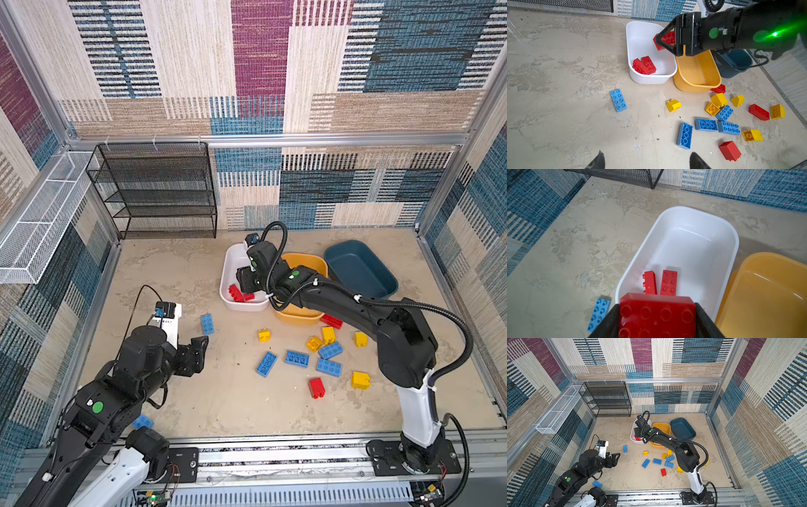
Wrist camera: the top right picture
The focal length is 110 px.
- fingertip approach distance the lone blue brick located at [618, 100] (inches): 9.1
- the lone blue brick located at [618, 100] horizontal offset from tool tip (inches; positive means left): 3.2
